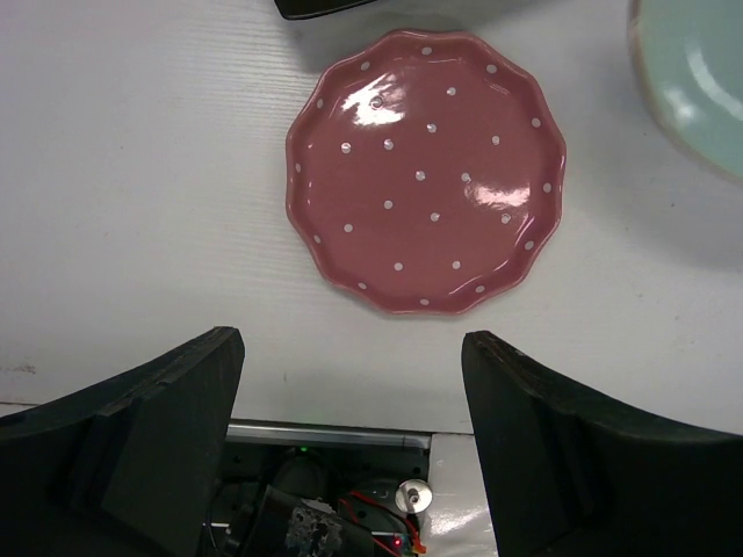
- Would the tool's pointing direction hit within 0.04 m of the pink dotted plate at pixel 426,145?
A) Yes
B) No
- B
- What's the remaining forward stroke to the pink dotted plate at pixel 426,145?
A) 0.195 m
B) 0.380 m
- A
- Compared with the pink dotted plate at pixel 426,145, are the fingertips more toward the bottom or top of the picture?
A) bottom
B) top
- A
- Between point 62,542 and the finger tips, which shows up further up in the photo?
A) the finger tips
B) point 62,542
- A
